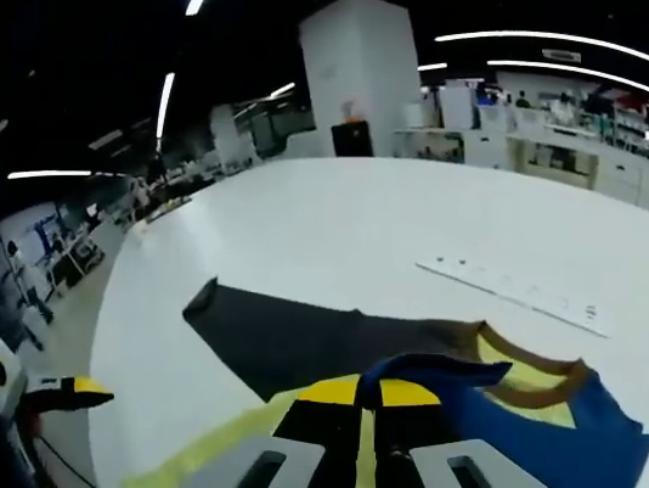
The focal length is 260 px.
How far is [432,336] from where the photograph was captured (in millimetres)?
233

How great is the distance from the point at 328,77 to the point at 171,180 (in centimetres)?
350.2

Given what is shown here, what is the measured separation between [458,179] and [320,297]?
0.566 meters

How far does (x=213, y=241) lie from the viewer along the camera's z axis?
628 millimetres

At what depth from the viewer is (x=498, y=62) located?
372.4 cm

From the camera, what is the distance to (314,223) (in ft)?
1.867

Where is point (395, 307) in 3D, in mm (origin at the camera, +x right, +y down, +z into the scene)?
(82, 74, 288)

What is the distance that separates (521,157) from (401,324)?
2.567m

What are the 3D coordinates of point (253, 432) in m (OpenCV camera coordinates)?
(-0.070, 0.164, 0.179)

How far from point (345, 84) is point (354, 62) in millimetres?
274

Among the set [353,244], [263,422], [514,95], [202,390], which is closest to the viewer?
[263,422]

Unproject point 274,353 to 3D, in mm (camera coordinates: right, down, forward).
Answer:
(-59, 120, 265)

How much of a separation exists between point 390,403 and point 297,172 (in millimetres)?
1192

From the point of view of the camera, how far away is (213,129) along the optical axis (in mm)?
4545

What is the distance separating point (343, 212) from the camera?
1.938ft

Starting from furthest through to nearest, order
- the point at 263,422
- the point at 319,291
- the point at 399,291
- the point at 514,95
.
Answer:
1. the point at 514,95
2. the point at 319,291
3. the point at 399,291
4. the point at 263,422

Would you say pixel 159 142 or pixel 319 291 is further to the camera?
pixel 159 142

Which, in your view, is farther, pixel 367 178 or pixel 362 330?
pixel 367 178

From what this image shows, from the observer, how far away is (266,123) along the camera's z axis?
5.013 meters

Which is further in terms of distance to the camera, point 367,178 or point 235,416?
point 367,178

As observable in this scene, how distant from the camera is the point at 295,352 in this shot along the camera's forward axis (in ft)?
0.859

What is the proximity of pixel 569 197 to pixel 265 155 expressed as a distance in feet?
17.753

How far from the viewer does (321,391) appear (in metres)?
0.090
